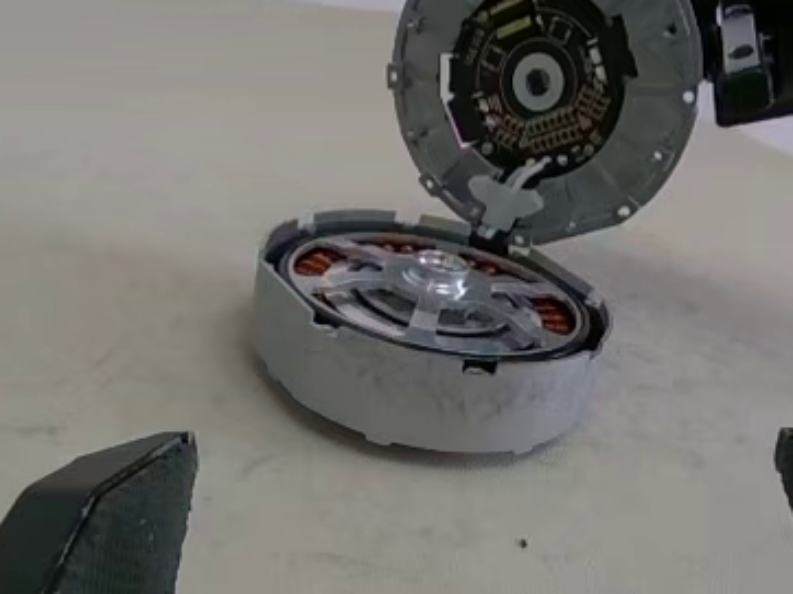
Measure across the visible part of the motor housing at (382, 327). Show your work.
Actual size ≈ 8.5 cm
Edges: (255, 308), (593, 359)
Apparent size = √((593 − 255)² + (359 − 308)²) = 342 px
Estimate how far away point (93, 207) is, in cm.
30.4
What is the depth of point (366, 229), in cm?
26.0
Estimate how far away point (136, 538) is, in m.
0.08
